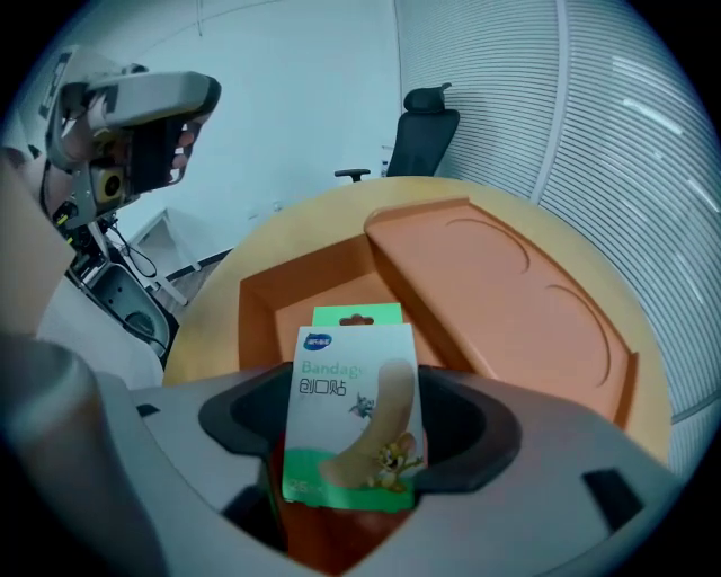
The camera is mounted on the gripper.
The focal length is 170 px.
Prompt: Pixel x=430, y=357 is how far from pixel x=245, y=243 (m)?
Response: 0.35 m.

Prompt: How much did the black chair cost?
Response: The photo can't show its price.

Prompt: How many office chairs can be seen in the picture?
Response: There is one office chair.

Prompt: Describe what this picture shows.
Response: A gripper holds a white and green box of bandages above an open orange box on a round wooden table, with a black chair and a blind-like ribbed surface behind.

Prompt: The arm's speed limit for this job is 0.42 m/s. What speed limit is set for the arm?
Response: 0.42 m/s.

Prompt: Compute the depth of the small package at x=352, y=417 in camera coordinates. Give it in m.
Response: 0.07 m.

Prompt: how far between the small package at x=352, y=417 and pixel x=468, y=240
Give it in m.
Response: 0.16 m.

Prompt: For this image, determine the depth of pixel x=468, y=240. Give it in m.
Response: 0.14 m.

